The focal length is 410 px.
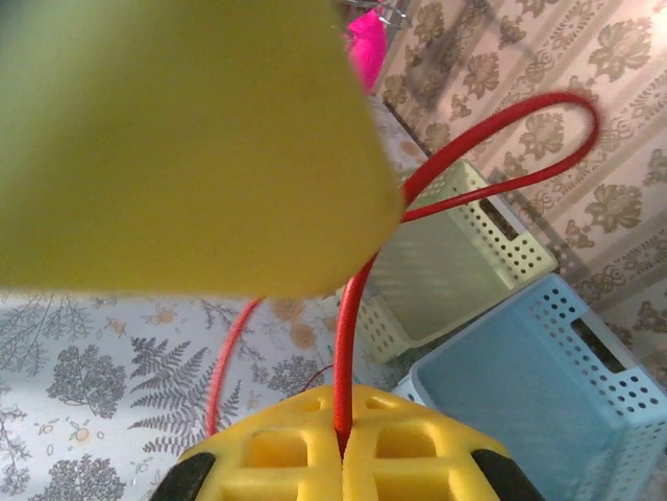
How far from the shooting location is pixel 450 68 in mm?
685

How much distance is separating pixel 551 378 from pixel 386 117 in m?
0.520

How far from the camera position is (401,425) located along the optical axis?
72 mm

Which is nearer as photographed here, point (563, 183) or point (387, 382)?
point (387, 382)

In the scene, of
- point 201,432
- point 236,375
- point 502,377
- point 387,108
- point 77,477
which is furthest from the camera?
point 387,108

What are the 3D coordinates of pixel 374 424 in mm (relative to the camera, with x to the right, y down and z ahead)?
(7, 31, 72)

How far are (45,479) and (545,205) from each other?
0.663 m

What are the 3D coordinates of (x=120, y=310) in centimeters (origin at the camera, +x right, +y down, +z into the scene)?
(-21.4, 6.0, 40.1)

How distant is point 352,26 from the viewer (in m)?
0.579

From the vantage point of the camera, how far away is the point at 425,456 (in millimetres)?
72

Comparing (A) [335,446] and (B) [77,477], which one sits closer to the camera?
(A) [335,446]

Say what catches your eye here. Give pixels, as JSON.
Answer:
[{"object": "thin red wire", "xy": [350, 334]}]

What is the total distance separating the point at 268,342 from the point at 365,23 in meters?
0.454

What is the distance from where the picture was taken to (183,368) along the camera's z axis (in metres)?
0.389

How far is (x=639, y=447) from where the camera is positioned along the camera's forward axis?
44.3cm

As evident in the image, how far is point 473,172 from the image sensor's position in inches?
23.93

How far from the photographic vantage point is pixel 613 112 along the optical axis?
1.676 ft

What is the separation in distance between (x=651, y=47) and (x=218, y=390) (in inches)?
23.87
